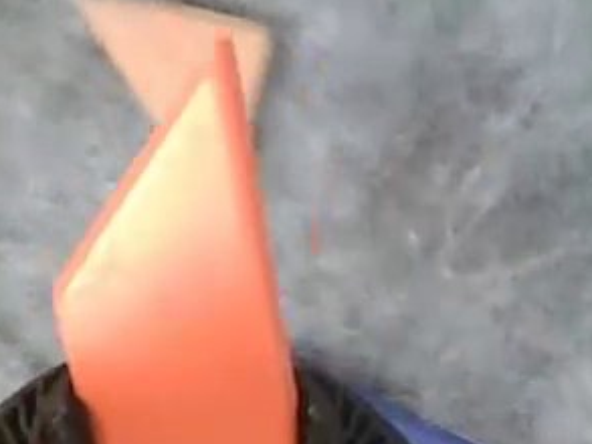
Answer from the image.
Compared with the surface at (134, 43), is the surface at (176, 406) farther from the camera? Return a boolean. False
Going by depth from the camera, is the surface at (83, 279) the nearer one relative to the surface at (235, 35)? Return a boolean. True
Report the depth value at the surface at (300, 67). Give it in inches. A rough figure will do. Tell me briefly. 7 inches from the camera.
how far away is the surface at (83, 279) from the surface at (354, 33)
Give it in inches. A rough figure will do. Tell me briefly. Best guess: 3 inches.
